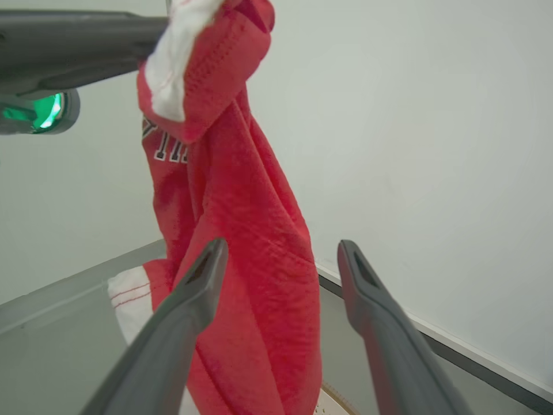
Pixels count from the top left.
- What's the range from the camera to the point at (137, 241)? No need to be exact.
- Approximately 775 mm
- Can you estimate how far the point at (351, 123) is from the point at (405, 223)? No need to be exact.
- Approximately 248 mm
- Roughly how much farther back than the point at (175, 321) is the point at (496, 266)? No need to be exact.
- Approximately 408 mm
- the point at (351, 123) further than 400 mm from cam
- Yes
- From the camera's point of view, which is nearer: the point at (443, 142) or the point at (405, 223)?
- The point at (443, 142)
- Range to the point at (326, 234)? No need to be exact.
- Approximately 767 mm
- how far is it the point at (175, 321) to the point at (496, 266)
No need to be exact.
- Approximately 593 mm
- Tell me how far it is between the point at (443, 142) and the point at (137, 241). No need to be exact.
- Approximately 768 mm
